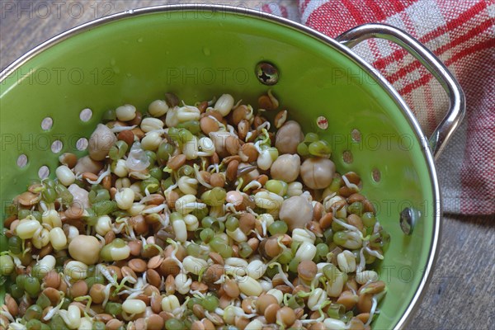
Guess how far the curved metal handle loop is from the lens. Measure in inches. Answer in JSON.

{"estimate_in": 17.6}

